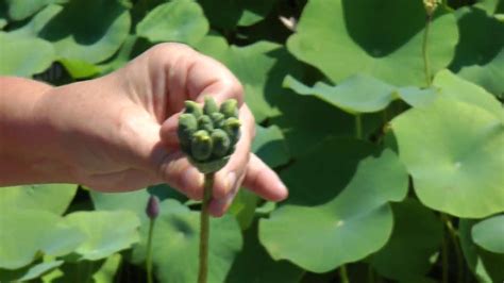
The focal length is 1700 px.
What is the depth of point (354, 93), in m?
3.101
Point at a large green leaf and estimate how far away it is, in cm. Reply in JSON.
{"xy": [362, 94], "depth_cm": 309.0}
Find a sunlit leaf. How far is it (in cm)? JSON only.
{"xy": [339, 218], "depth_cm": 294.8}
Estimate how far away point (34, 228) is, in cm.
300.7
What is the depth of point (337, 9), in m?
3.479
